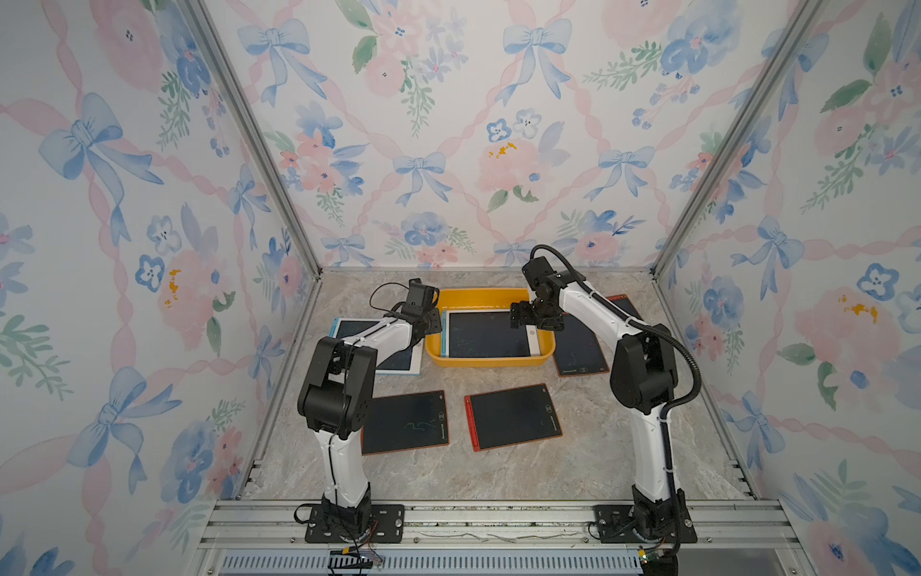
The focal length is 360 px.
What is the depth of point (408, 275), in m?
1.22
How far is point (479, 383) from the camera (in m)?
0.97
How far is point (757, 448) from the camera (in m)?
0.84
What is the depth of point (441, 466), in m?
0.83
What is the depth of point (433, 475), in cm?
82.1
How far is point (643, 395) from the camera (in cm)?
58.2
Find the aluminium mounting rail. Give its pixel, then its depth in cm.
(431, 526), 76.9 cm
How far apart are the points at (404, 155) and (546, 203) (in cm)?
43.1
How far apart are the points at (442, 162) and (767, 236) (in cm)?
80.1
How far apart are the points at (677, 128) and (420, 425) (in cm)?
98.5
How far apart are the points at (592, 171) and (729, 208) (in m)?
0.37
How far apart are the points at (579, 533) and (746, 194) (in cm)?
89.3
